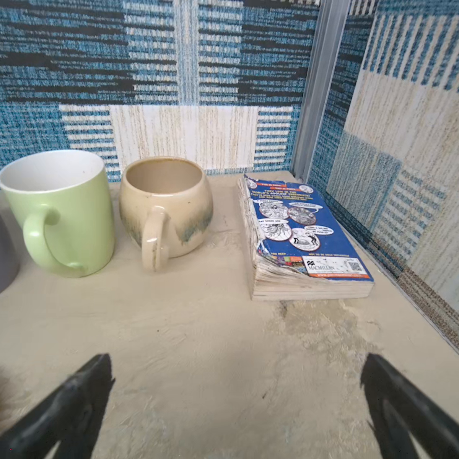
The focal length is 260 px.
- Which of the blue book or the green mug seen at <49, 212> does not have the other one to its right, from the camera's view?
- The blue book.
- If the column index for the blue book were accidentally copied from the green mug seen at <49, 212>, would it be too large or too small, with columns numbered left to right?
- Too small.
